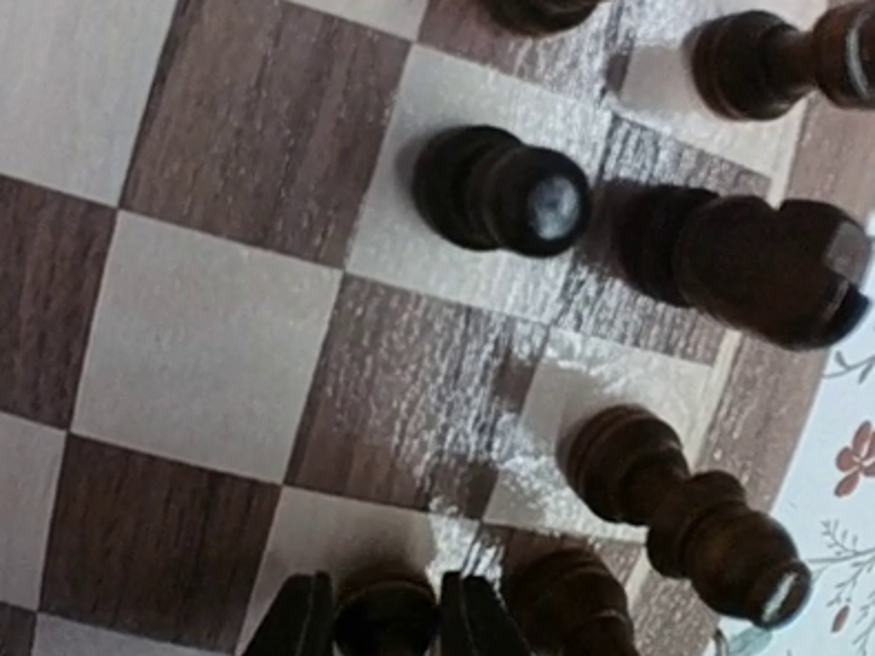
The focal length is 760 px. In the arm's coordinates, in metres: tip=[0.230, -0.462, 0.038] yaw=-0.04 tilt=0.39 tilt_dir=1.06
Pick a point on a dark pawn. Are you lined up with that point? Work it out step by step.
Dark pawn: pixel (386, 632)
Going straight down, the gripper lands at: (388, 604)
Gap right in the picture ≈ -0.001 m
Gap up in the picture ≈ -0.002 m
Picture right, in the arm's axes = (cos(yaw), sin(yaw)) = (cos(-0.04), sin(-0.04)) = (0.999, -0.040)
Picture up, in the arm's axes = (-sin(yaw), cos(yaw)) = (0.040, 0.999)
Move = gap right × picture right + gap up × picture up = -0.001 × (0.999, -0.040) + (-0.002) × (0.040, 0.999) = (-0.001, -0.002) m
New position = tip + move = (0.230, -0.462) + (-0.001, -0.002) = (0.229, -0.464) m
Distance to move = √((-0.001)² + (-0.002)²) = 0.002 m
Lined up (within 0.02 m)? 0.002 < 0.02, so yes
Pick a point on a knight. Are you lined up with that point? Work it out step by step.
Knight: pixel (747, 262)
Going straight down, the gripper lands at: (388, 604)
Gap right in the picture ≈ 0.037 m
Gap up in the picture ≈ 0.049 m
Picture right, in the arm's axes = (cos(yaw), sin(yaw)) = (cos(-0.04), sin(-0.04)) = (0.999, -0.040)
Picture up, in the arm's axes = (-sin(yaw), cos(yaw)) = (0.040, 0.999)
Move = gap right × picture right + gap up × picture up = 0.037 × (0.999, -0.040) + 0.049 × (0.040, 0.999) = (0.039, 0.047) m
New position = tip + move = (0.230, -0.462) + (0.039, 0.047) = (0.269, -0.415) m
Distance to move = √(0.039² + 0.047²) = 0.061 m
Lined up (within 0.02 m)? 0.061 ≥ 0.02, so no
